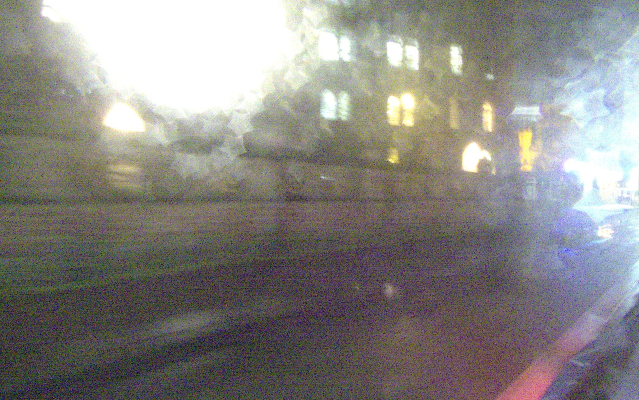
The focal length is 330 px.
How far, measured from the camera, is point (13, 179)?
4.45 metres

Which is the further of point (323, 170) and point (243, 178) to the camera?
point (323, 170)

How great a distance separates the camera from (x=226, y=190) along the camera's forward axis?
251 inches

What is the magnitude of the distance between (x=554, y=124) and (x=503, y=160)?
20.0 metres

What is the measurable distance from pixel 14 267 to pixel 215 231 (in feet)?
9.07

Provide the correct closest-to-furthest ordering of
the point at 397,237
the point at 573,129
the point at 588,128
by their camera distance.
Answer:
the point at 397,237 < the point at 573,129 < the point at 588,128

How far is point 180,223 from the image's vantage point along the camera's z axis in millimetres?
5702

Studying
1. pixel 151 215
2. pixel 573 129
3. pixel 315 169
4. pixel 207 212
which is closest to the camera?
pixel 151 215

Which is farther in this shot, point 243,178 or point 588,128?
point 588,128

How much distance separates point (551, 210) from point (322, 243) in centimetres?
2561

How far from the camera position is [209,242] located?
603 centimetres

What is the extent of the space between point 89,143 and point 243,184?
2633 mm

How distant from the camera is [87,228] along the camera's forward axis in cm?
485

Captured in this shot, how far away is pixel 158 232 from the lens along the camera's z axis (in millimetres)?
5446

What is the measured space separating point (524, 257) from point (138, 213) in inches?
350

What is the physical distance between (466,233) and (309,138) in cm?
1207

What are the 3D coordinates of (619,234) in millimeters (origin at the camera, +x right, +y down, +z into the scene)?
(12866, 1541, 13984)

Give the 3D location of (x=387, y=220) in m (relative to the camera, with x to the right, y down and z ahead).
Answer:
(2.02, 0.66, 9.22)

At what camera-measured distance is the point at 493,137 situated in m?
25.3

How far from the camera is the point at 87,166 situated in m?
4.74

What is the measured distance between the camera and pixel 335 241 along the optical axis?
801 centimetres

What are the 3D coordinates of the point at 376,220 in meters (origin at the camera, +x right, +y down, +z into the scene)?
(1.68, 0.63, 9.00)

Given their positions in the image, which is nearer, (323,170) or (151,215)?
(151,215)
